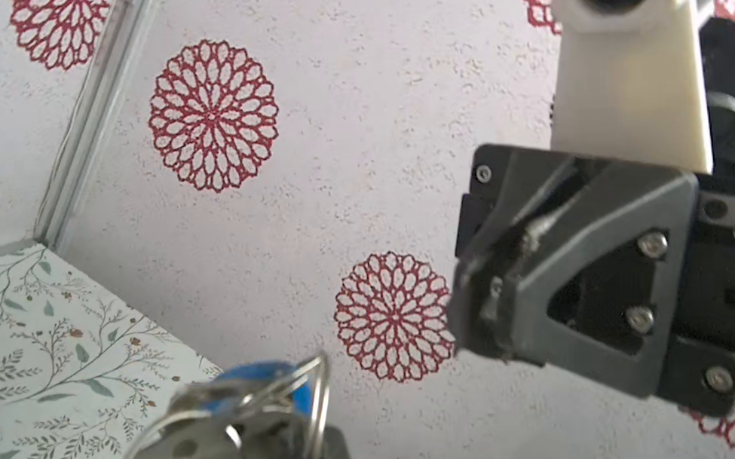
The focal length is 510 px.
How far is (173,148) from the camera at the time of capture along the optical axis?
73.1 cm

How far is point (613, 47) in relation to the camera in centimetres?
17.9

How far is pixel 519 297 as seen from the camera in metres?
0.127

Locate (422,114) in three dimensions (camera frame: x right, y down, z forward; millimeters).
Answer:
(68, -146, 670)

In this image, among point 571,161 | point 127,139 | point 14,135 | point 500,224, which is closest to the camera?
point 500,224

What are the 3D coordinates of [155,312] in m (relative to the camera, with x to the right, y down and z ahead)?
(-0.337, 0.119, 0.782)

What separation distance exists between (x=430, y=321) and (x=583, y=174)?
0.553 metres

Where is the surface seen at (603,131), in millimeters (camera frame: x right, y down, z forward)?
(86, -35, 195)

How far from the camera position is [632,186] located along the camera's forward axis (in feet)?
0.521

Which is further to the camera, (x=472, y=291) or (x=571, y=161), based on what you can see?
(x=571, y=161)

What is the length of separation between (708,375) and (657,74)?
0.088m

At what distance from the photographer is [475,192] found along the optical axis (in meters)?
0.211

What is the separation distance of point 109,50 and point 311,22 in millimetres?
307

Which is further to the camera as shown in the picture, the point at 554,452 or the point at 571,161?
the point at 554,452

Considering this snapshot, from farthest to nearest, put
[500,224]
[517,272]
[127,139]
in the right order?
[127,139], [500,224], [517,272]

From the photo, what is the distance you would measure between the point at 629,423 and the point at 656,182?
629 millimetres

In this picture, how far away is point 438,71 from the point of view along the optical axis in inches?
25.78

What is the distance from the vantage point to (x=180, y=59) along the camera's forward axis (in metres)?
0.705

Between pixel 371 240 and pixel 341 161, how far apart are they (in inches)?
4.36

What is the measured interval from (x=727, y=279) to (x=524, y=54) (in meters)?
0.521

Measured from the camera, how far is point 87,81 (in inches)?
27.43

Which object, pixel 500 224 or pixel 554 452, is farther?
pixel 554 452

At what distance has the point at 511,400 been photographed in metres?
0.718
